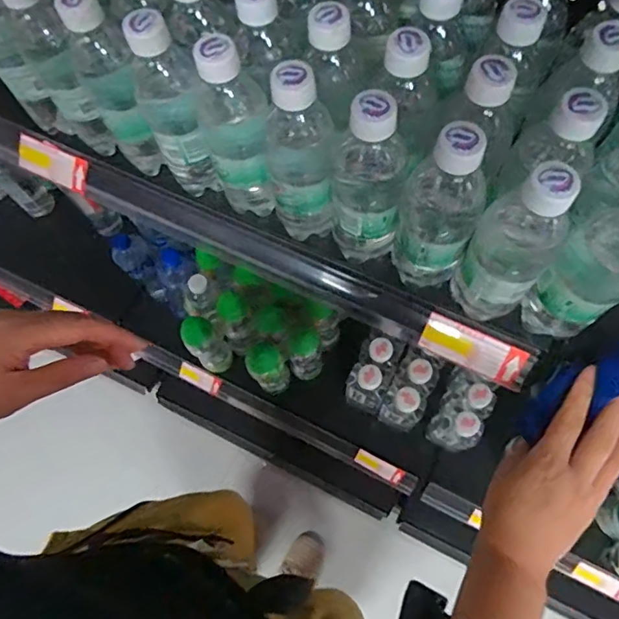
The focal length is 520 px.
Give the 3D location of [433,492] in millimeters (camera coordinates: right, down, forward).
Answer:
(230, 341, 961)

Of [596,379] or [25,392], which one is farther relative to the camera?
[596,379]

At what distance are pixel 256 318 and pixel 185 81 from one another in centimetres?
55.3

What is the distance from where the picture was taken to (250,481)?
1442 millimetres

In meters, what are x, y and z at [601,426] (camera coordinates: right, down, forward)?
(0.235, 0.094, 0.411)

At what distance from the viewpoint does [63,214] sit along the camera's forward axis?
136.4 cm

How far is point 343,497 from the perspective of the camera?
1330 mm

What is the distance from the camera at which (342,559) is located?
1351 mm

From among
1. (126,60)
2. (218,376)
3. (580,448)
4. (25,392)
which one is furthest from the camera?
(218,376)

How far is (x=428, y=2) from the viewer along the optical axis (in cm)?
36.9

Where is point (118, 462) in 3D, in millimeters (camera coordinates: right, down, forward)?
(-534, 428, 1469)

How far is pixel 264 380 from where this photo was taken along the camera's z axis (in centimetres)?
91.8

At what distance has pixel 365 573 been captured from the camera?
4.299 feet

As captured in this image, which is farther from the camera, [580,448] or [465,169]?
[580,448]

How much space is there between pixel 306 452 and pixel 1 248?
39.09 inches

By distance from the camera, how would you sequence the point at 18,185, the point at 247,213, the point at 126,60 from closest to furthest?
the point at 126,60 → the point at 247,213 → the point at 18,185

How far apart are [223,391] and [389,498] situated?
517 millimetres

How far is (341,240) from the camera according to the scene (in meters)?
0.50

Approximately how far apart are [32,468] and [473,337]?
136.8 cm

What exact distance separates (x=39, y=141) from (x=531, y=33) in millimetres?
521

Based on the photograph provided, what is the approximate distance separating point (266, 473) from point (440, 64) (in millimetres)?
1228

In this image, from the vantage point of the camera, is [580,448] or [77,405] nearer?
[580,448]

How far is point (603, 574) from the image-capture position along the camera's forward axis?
890 millimetres
